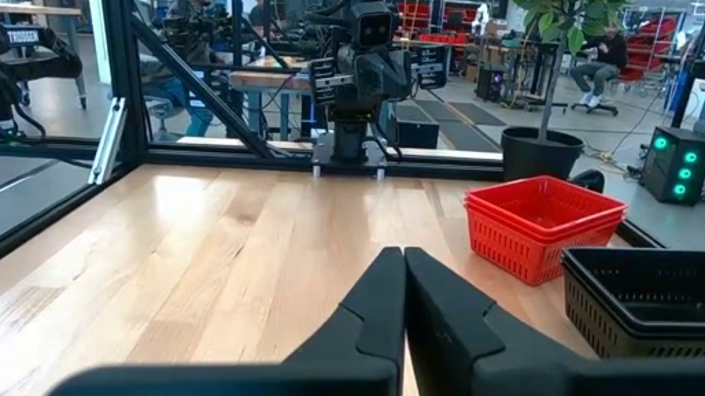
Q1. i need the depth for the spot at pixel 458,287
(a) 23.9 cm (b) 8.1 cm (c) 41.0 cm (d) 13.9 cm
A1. (b)

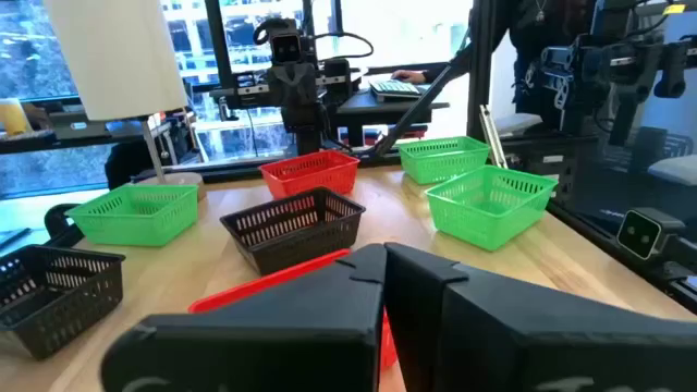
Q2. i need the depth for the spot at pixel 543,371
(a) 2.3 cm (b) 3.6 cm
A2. (b)

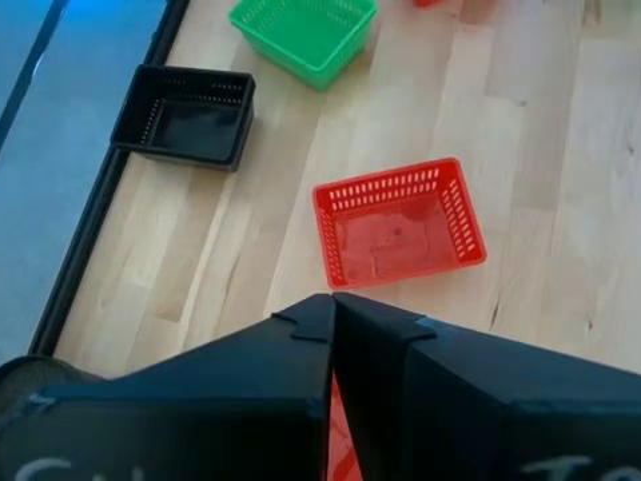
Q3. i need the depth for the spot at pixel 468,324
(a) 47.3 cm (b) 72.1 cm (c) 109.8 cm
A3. (a)

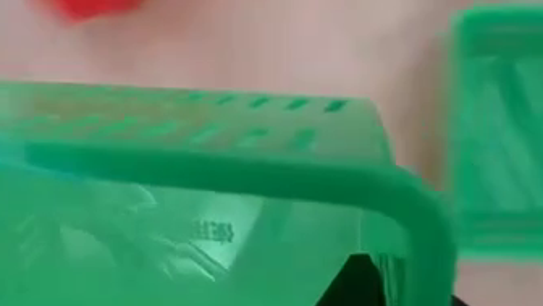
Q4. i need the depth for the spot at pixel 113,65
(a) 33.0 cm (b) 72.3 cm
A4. (a)

